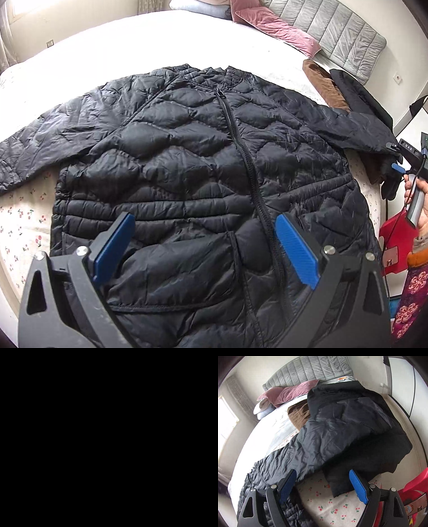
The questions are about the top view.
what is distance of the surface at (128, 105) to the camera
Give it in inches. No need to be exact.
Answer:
Depth: 11 in.
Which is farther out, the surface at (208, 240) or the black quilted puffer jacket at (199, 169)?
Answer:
The black quilted puffer jacket at (199, 169), it's more distant.
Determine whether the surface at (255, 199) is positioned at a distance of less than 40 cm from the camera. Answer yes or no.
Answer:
Yes.
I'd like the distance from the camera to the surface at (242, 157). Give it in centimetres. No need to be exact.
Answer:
Looks like 26 cm.
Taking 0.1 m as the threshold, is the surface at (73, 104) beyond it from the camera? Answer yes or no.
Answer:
Yes.
